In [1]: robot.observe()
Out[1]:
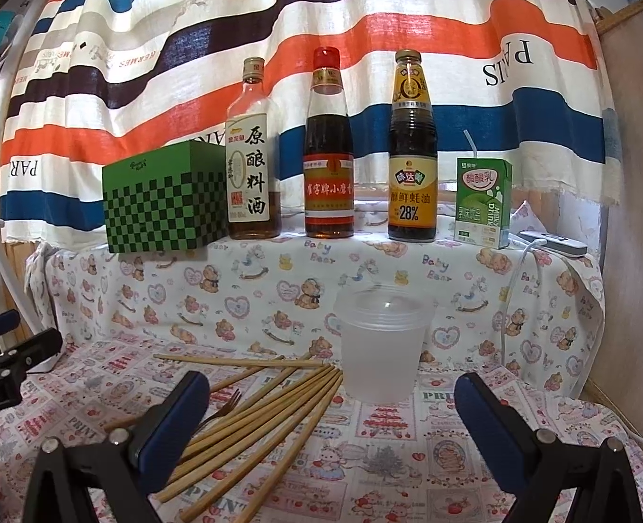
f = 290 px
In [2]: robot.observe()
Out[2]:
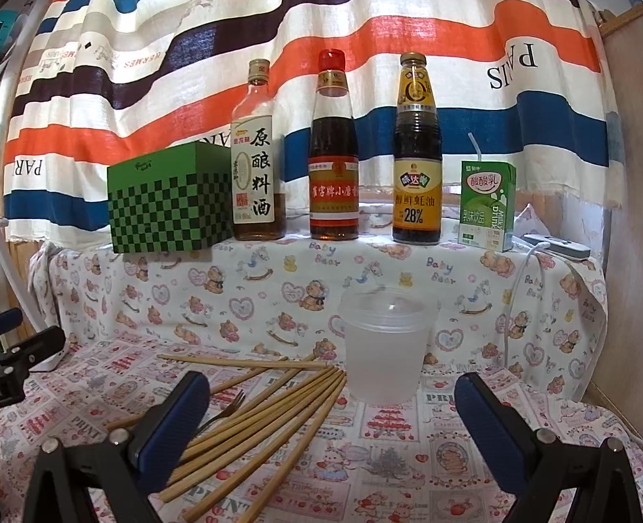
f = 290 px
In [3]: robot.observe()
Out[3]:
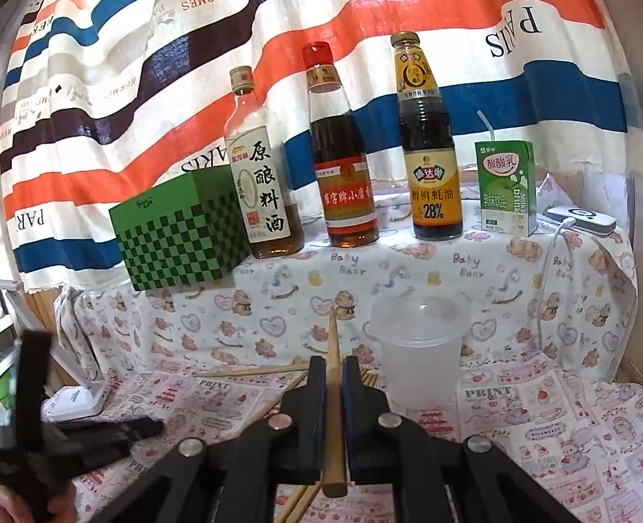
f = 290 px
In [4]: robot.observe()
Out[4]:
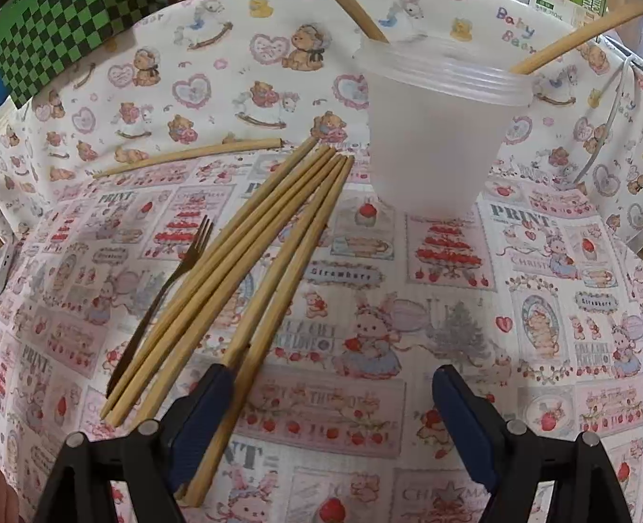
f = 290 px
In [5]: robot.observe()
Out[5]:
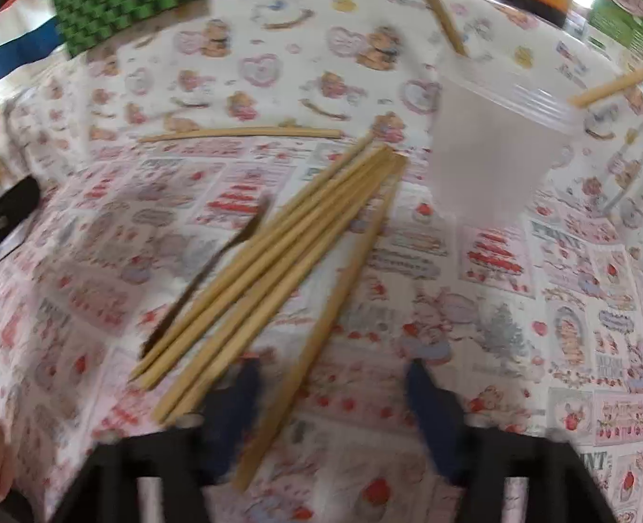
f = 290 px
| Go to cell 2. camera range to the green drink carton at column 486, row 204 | 301 mm. |
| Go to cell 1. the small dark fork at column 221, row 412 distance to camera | 241 mm. |
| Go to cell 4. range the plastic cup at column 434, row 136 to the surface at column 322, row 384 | 126 mm. |
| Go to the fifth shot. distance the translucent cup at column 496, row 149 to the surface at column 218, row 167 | 200 mm. |
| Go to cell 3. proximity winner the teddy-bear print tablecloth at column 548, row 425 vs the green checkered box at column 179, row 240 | The teddy-bear print tablecloth. |
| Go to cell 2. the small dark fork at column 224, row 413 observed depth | 241 mm. |
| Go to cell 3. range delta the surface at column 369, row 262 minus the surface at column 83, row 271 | -100 mm. |
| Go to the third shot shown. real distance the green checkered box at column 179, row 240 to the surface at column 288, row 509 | 309 mm. |
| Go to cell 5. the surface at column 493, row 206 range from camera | 159 mm. |
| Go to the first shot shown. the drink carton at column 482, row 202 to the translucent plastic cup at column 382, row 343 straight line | 210 mm. |
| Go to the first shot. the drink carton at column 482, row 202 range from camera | 302 mm. |
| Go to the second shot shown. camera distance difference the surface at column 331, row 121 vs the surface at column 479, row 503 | 200 mm. |
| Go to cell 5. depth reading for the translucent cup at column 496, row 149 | 125 mm. |
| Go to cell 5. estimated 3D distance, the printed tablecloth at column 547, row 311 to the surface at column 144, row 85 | 382 mm. |
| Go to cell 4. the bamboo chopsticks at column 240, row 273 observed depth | 155 mm. |
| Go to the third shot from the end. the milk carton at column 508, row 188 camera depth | 267 mm. |
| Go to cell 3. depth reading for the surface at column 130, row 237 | 338 mm. |
